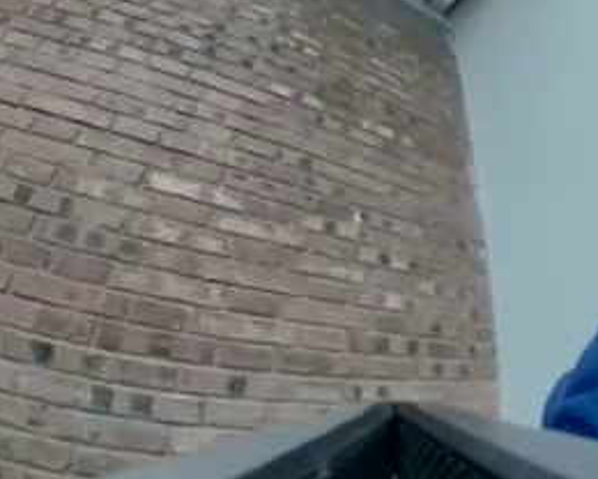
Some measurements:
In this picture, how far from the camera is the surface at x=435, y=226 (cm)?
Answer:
102.1 centimeters
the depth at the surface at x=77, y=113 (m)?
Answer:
0.749 meters
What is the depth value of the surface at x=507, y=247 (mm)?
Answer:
991 millimeters
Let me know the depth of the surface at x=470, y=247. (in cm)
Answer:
104.5 centimeters
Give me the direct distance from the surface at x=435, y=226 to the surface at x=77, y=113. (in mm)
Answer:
1021 millimeters
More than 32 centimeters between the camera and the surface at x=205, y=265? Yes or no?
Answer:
Yes
